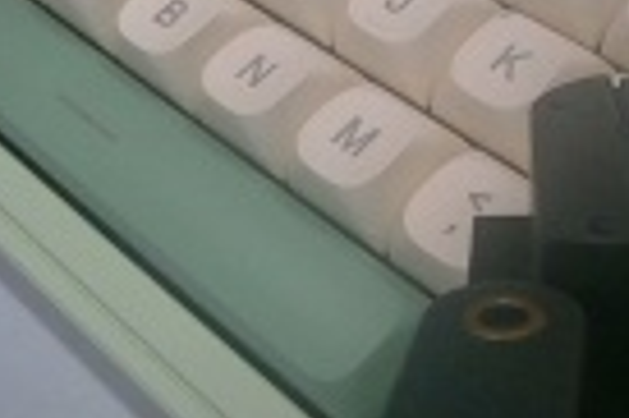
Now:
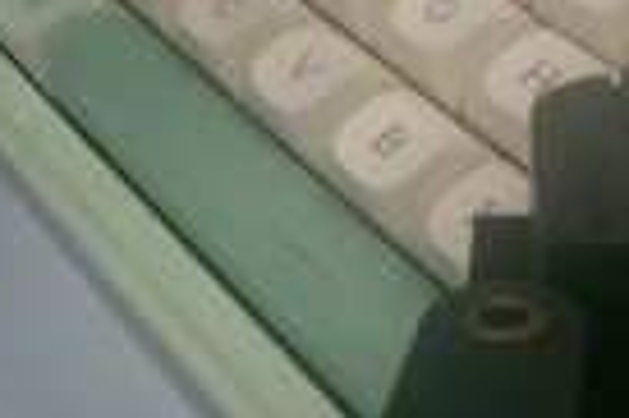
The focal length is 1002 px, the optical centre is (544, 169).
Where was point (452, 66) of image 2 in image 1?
out of view
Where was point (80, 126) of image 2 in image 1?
out of view
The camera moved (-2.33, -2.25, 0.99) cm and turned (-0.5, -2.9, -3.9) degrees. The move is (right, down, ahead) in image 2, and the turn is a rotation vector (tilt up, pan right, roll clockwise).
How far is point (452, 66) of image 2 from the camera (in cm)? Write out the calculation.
In image 1: out of view, so can't triangulate
Estimated depth ≈ 13.6 cm
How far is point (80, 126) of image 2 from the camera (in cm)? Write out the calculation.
In image 1: out of view, so can't triangulate
Estimated depth ≈ 15.2 cm
